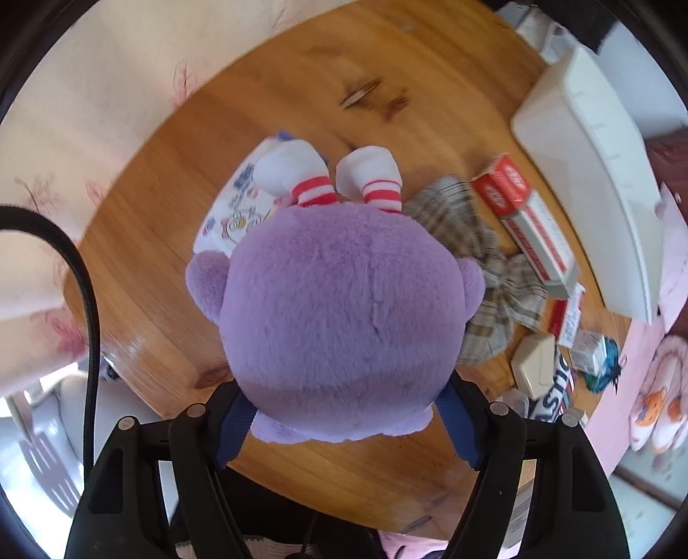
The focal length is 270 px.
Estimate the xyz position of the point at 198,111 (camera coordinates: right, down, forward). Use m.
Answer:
(-0.140, -0.166, 0.182)

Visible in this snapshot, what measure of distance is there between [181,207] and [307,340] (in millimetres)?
195

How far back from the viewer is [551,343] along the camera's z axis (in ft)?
0.730

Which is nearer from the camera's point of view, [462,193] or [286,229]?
[286,229]

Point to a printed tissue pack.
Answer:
(232, 215)

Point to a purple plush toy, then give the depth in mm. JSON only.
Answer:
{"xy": [344, 310], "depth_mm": 78}

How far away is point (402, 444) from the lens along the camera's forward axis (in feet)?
0.734

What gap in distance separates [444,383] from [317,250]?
67mm

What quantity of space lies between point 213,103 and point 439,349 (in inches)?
10.63

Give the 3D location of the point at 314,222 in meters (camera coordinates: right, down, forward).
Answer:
(-0.010, -0.021, 0.087)

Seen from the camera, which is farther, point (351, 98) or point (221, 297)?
point (351, 98)

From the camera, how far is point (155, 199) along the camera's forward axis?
0.185 m

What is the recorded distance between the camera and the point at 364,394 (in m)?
0.082

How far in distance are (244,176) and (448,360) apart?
19.6cm

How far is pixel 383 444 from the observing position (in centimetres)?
22.0

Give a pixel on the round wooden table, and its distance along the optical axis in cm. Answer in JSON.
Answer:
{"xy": [151, 241], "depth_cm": 18.9}

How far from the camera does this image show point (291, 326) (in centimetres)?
7.8

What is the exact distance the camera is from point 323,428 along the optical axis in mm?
87

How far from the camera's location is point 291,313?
77mm

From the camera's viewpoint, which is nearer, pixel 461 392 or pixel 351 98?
pixel 461 392
